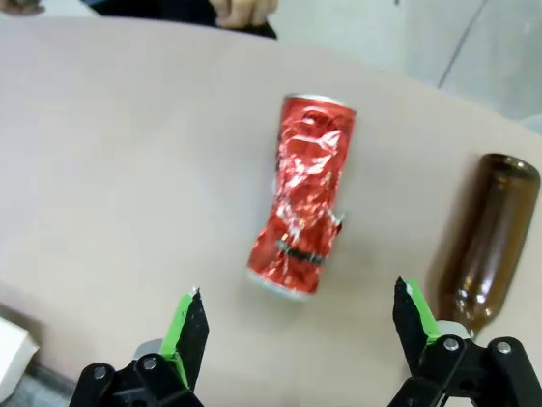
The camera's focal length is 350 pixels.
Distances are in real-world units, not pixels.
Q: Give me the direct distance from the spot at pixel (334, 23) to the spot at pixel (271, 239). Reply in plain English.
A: 1.140 meters or so.
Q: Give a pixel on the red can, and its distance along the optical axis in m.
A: (301, 208), 0.220 meters
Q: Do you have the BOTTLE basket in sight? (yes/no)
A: no
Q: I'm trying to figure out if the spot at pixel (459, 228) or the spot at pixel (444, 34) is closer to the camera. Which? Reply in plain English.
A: Should be the spot at pixel (459, 228).
